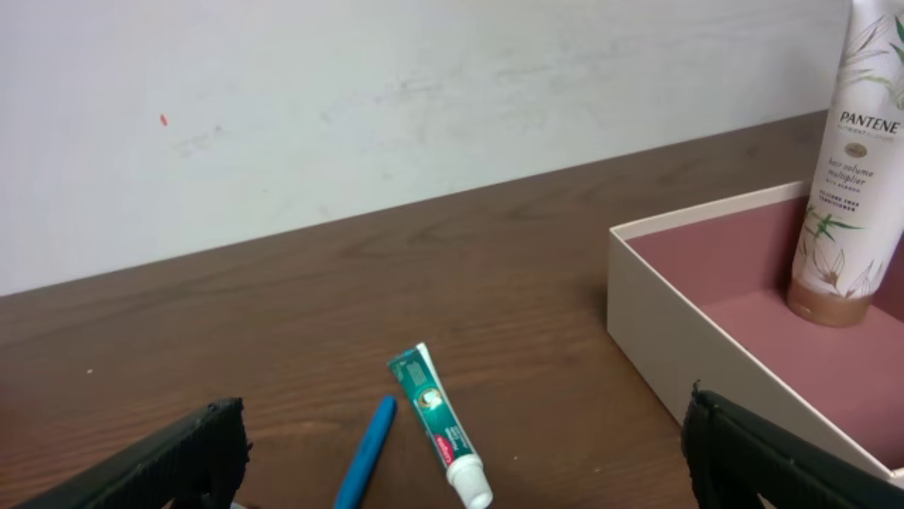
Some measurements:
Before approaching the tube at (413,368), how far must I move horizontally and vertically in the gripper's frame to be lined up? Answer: 1.2 inches left, 5.8 inches down
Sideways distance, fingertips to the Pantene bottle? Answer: 9.7 inches right
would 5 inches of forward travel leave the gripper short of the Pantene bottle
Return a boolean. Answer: true
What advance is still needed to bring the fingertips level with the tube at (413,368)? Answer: 7.6 inches
